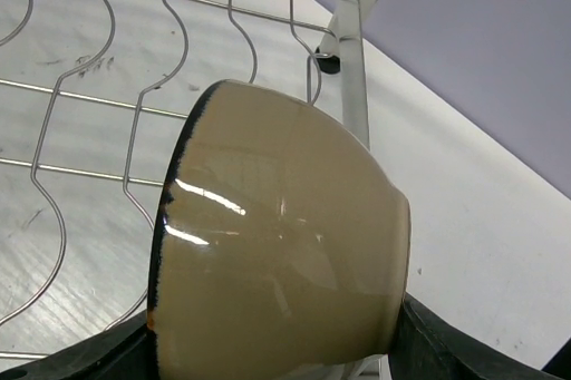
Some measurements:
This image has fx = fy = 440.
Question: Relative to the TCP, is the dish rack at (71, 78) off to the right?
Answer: No

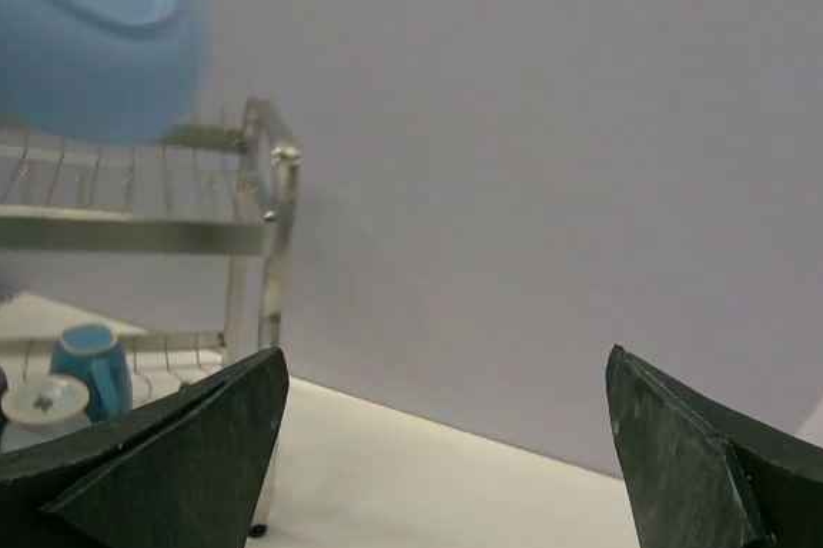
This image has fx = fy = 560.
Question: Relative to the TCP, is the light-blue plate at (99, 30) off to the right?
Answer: No

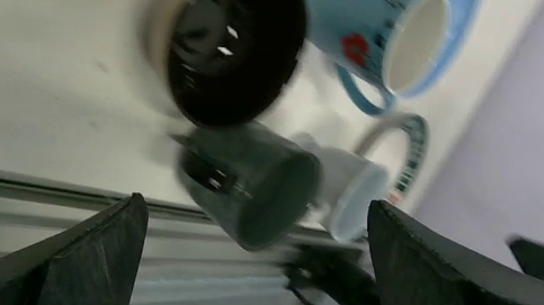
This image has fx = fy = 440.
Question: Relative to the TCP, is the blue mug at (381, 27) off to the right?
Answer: Yes

